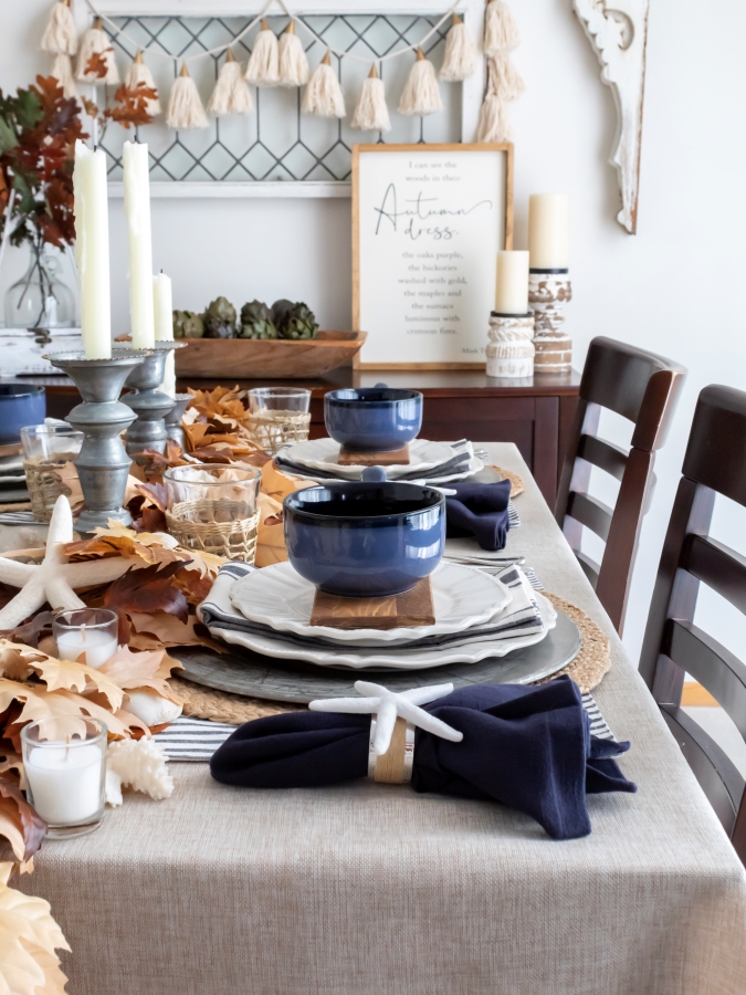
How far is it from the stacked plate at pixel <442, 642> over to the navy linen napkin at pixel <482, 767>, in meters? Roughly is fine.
0.2 meters
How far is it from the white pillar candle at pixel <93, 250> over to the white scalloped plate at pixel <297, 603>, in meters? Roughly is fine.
0.4 meters
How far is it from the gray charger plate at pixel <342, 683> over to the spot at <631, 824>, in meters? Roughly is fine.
0.3 meters
